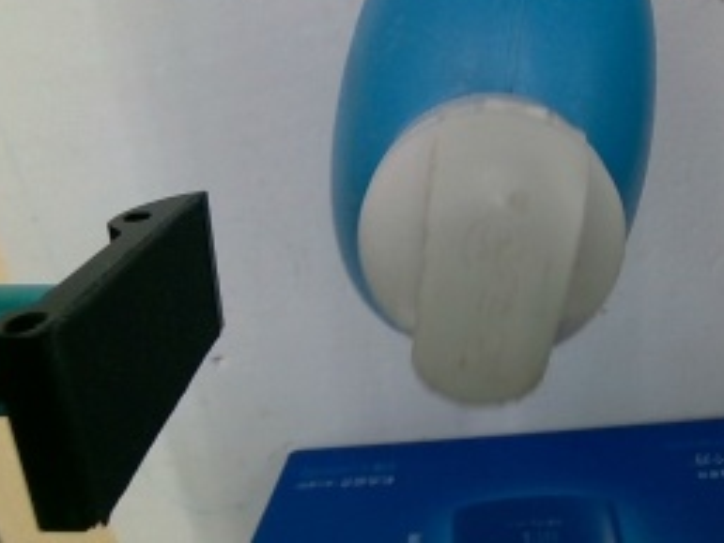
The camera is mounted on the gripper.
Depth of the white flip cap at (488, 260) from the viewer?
It's roughly 67 millimeters from the lens.
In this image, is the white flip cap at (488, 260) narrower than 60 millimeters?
Yes
